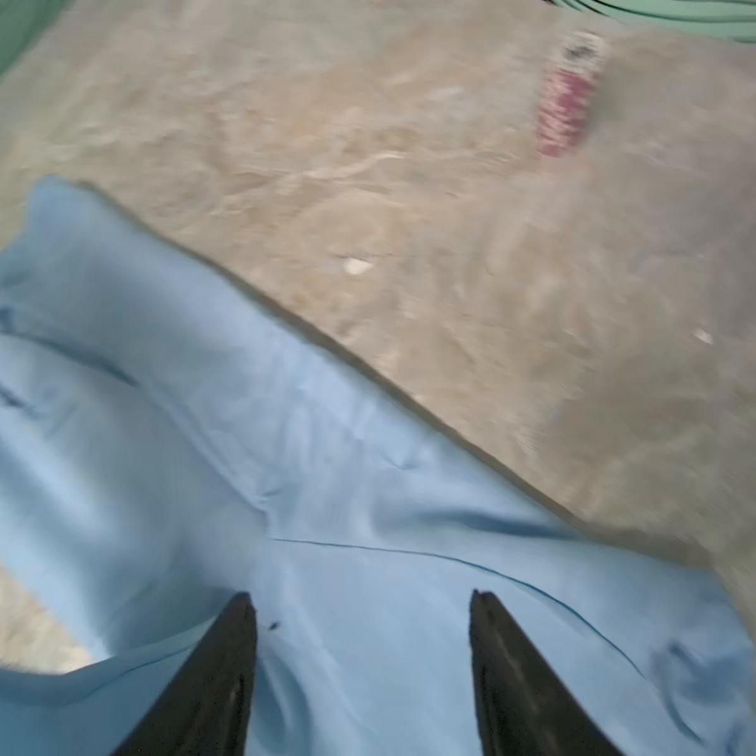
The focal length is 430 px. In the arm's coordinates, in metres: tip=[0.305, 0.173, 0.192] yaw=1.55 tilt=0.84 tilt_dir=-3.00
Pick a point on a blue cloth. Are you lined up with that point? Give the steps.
Blue cloth: pixel (164, 455)
Spot straight below the gripper: (404, 572)
Error right in the picture ≈ -0.173 m
Error up in the picture ≈ 0.070 m
Picture right, in the arm's axes = (cos(yaw), sin(yaw)) = (cos(1.55), sin(1.55)) = (0.021, 1.000)
Picture up, in the arm's axes = (-sin(yaw), cos(yaw)) = (-1.000, 0.021)
Move = error right × picture right + error up × picture up = -0.173 × (0.021, 1.000) + 0.070 × (-1.000, 0.021) = (-0.074, -0.172) m
New position = tip + move = (0.305, 0.173) + (-0.074, -0.172) = (0.231, 0.001) m
Length of the move = √((-0.074)² + (-0.172)²) = 0.187 m
Lined up (within 0.02 m)? 0.187 ≥ 0.02, so no
